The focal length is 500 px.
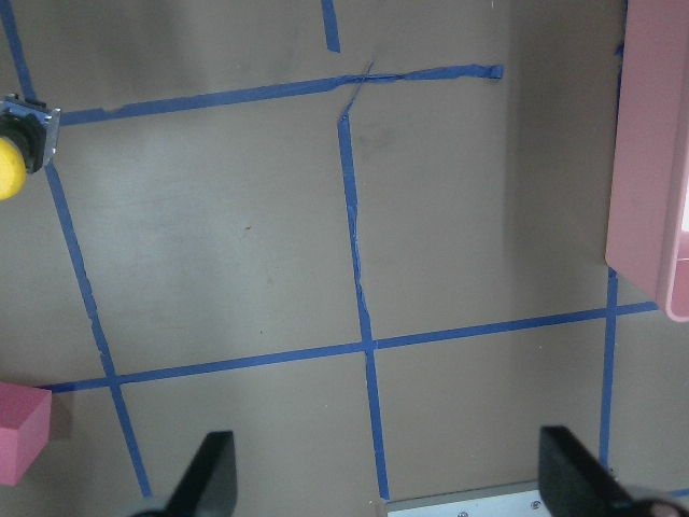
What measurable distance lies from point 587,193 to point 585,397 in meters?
0.211

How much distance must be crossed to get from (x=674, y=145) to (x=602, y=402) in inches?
10.93

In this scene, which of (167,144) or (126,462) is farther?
(126,462)

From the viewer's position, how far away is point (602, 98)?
0.417m

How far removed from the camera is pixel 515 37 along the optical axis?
39.9cm

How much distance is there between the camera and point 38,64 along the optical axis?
1.266ft

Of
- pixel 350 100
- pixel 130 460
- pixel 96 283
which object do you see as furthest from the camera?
pixel 130 460

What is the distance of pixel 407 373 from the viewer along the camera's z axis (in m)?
0.485

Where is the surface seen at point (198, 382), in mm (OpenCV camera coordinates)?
(-140, 117, 477)

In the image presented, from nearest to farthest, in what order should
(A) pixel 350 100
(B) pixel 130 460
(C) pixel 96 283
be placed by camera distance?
(A) pixel 350 100 → (C) pixel 96 283 → (B) pixel 130 460

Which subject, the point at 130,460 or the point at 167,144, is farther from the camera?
the point at 130,460

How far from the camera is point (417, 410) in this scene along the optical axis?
0.499 metres

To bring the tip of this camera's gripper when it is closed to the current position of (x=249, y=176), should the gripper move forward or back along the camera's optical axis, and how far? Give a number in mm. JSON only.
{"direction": "forward", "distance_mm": 260}

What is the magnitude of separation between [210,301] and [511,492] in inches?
14.55

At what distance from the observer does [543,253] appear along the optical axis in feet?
1.497

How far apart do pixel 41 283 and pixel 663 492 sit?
26.43 inches

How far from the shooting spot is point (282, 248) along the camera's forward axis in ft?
1.448

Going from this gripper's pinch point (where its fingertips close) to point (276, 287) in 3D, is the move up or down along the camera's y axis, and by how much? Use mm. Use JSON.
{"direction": "up", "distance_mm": 34}

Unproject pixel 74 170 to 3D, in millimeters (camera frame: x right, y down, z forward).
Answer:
(-224, -74, 412)

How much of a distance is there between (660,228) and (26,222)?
0.507 metres

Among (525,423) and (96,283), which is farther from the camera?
(525,423)

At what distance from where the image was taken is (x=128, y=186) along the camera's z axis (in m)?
0.418

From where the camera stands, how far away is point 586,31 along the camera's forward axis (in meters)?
0.401

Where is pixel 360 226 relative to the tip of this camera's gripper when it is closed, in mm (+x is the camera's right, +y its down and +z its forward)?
(0, -87, 279)

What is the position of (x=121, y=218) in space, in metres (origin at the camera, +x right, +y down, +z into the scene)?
(-0.192, -0.036, 0.426)

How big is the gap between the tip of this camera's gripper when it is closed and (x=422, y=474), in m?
0.404

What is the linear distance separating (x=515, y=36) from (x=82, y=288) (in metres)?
0.424
